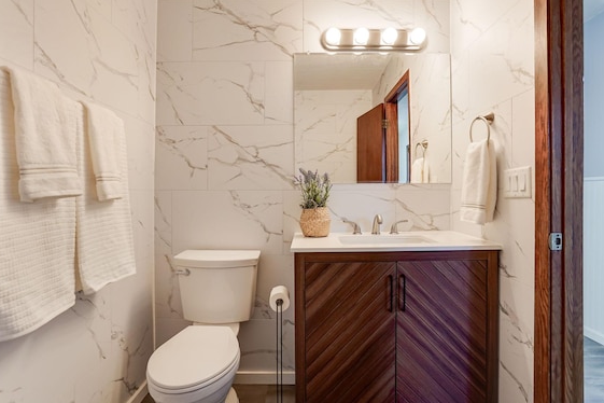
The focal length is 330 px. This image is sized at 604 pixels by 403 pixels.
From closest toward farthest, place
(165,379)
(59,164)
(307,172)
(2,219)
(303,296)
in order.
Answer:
(2,219) < (59,164) < (165,379) < (303,296) < (307,172)

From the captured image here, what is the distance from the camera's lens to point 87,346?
1344 millimetres

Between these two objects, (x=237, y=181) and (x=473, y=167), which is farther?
(x=237, y=181)

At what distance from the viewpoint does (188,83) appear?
1918 millimetres

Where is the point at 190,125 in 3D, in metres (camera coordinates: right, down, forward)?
(-0.67, -0.45, 1.92)

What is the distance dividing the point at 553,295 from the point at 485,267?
31cm

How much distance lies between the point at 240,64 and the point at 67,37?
90 centimetres

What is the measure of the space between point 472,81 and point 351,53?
678 mm

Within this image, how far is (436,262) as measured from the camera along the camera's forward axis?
1.43 meters

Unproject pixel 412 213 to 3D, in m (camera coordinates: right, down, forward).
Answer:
(0.67, 0.07, 1.96)

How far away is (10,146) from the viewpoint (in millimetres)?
843

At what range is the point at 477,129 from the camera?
163 centimetres

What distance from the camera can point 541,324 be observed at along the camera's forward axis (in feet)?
3.87

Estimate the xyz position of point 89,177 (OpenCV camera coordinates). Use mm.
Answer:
(-760, -88, 1161)

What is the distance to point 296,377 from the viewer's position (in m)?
1.45

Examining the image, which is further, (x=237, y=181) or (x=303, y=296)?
(x=237, y=181)

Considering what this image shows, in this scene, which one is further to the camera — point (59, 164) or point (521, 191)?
point (521, 191)

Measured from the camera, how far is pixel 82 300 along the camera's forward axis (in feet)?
4.29

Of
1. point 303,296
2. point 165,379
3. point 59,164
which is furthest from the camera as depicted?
point 303,296

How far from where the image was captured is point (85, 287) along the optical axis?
1100 mm

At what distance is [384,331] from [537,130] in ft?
3.26

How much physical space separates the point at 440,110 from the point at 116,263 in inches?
72.7

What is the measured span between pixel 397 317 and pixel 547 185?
2.53 ft
